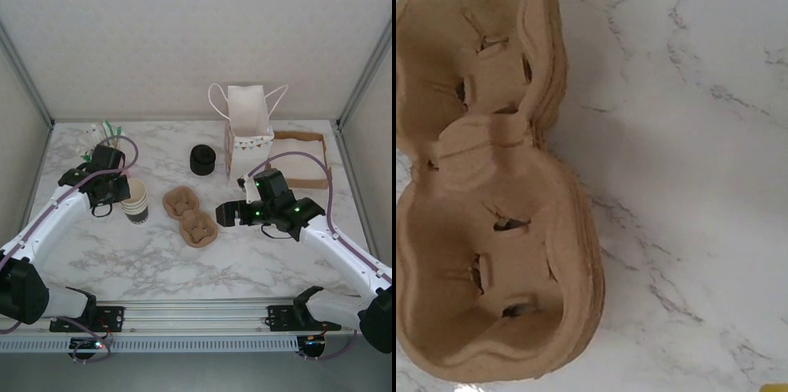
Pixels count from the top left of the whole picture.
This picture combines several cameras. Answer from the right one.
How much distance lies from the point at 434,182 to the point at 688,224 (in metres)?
0.13

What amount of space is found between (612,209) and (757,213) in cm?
7.1

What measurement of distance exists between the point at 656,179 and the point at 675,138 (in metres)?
0.02

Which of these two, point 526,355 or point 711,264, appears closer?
point 526,355

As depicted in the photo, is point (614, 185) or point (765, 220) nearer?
point (765, 220)

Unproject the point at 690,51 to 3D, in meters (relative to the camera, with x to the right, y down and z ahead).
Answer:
(0.050, -0.075, 0.265)

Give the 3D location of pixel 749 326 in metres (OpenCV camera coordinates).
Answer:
(0.071, 0.060, 0.230)

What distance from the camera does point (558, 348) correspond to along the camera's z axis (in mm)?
195

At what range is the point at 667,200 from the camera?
0.831ft

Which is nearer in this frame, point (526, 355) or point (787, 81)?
point (526, 355)

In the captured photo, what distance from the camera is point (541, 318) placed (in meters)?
0.23

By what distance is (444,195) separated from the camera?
24.2 cm

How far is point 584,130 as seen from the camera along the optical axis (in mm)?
276

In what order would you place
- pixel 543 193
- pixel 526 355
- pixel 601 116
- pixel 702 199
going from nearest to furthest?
pixel 526 355 < pixel 543 193 < pixel 702 199 < pixel 601 116

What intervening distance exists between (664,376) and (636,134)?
0.12m

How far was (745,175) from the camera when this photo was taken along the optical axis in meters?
0.24

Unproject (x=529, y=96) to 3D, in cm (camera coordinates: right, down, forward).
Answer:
(-2.9, -4.5, 22.2)

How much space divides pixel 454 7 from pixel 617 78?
0.321 feet

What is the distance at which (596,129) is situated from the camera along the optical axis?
0.27 meters

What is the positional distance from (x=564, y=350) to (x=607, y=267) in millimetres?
69

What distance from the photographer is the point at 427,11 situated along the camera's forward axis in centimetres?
26.6

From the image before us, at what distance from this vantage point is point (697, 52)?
263 mm

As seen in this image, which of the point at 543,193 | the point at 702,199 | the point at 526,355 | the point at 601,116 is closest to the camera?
the point at 526,355
